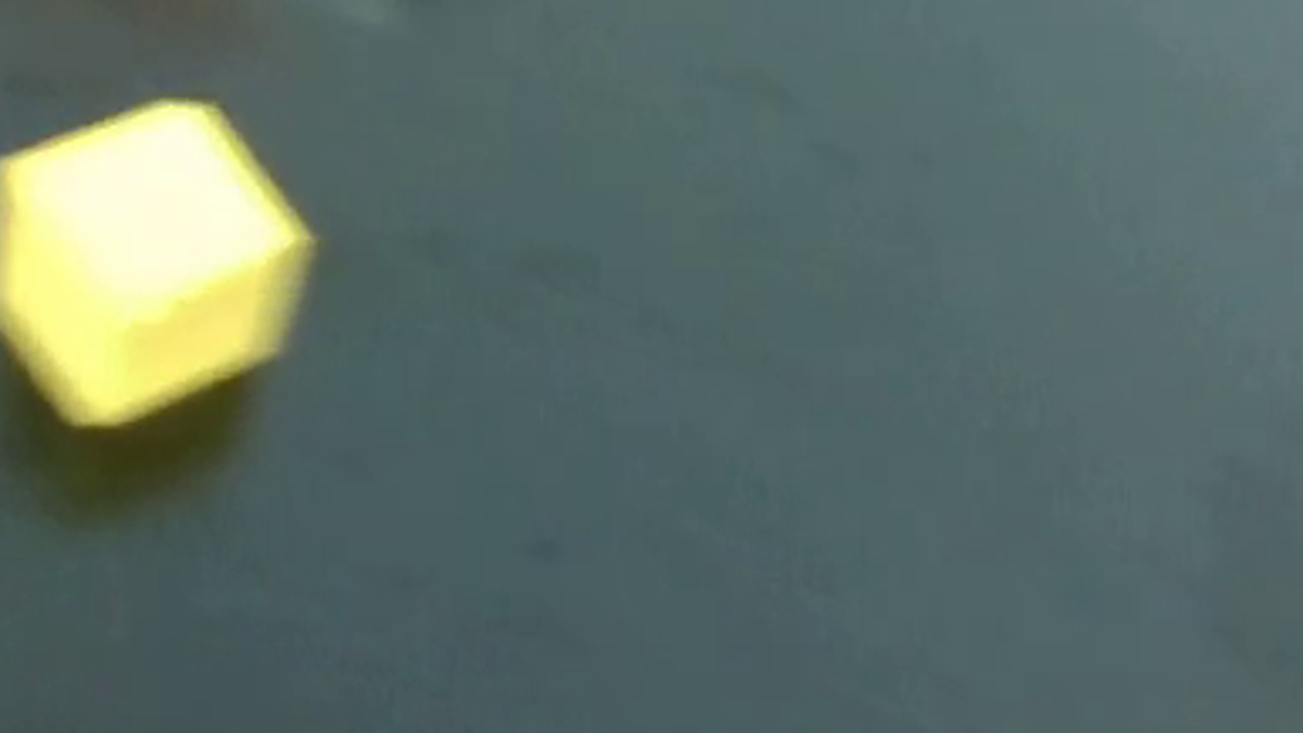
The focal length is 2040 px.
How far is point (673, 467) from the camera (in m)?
0.395
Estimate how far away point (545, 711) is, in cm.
35.5
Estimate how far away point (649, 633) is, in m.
0.371
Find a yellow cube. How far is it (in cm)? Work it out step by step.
Position in the image: (143, 258)
Edge pixels: (84, 133), (199, 385)
Size in pixels = sqrt((199 - 84)^2 + (385 - 133)^2) = 277 px
Actual size: about 5.0 cm
Distance = focal length * actual size / size in pixels = 2040 * 5.0 / 277 = 36.8 cm
